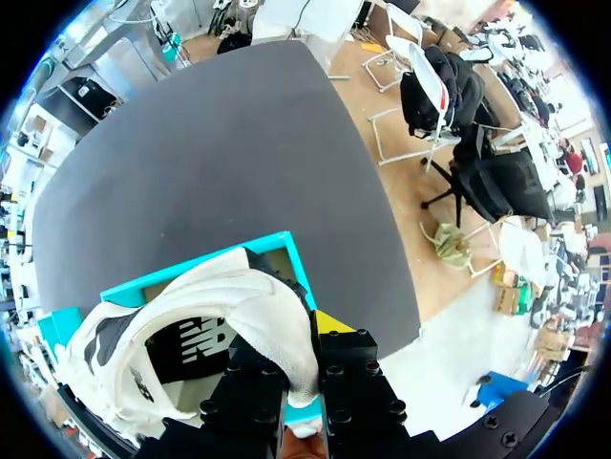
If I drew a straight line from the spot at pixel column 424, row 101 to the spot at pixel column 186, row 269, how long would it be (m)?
around 1.061 meters

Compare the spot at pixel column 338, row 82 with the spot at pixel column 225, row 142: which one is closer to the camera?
the spot at pixel column 225, row 142

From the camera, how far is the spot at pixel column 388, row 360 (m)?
around 1.116 meters

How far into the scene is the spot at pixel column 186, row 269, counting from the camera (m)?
around 0.235 meters

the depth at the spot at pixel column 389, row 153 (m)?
around 1.252 meters

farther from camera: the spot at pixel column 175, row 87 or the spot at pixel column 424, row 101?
the spot at pixel column 424, row 101

